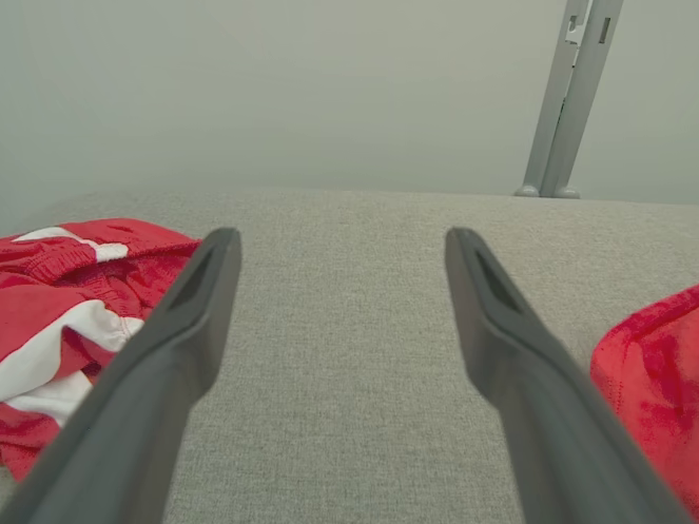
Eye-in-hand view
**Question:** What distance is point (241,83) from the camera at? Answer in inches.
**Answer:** 28.1 in

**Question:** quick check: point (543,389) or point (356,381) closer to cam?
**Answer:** Point (543,389)

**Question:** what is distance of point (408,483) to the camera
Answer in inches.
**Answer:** 10.1 in

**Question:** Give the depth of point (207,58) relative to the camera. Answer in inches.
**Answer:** 27.2 in

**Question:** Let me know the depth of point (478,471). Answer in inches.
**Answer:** 10.4 in

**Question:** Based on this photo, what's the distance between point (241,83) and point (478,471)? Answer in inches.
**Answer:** 24.2 in

